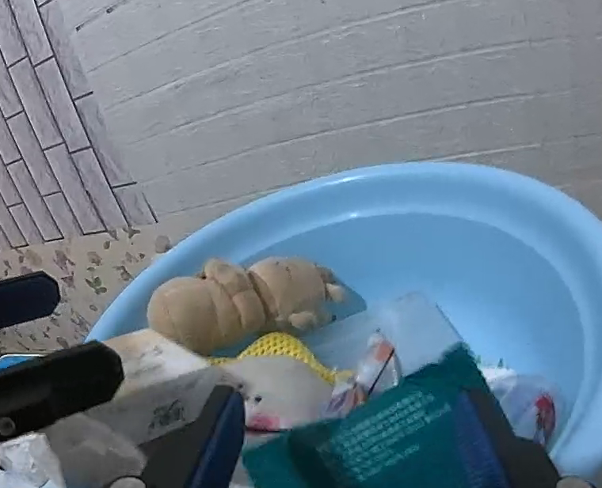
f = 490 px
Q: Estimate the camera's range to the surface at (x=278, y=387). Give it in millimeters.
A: 186 millimeters
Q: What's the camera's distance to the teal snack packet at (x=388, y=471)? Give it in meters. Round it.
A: 0.14 meters
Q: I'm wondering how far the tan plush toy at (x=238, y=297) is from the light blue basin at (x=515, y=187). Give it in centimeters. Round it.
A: 15 centimeters
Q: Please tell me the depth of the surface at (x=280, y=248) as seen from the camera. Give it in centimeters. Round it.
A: 31 centimeters
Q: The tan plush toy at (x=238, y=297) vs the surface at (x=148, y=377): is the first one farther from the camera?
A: yes
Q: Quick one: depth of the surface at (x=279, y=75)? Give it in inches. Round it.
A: 27 inches
